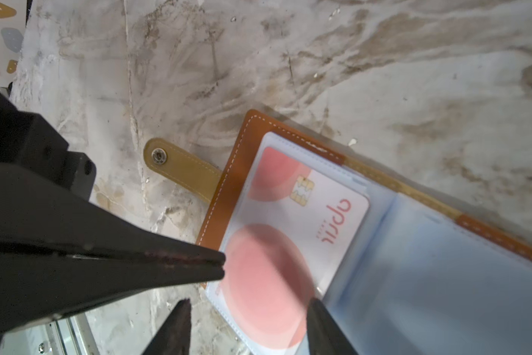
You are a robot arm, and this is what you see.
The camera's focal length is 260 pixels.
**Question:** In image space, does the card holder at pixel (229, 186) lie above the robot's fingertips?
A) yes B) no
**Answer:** A

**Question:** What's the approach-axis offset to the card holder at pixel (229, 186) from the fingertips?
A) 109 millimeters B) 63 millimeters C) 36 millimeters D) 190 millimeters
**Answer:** B

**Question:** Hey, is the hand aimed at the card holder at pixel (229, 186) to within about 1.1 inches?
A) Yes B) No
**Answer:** A

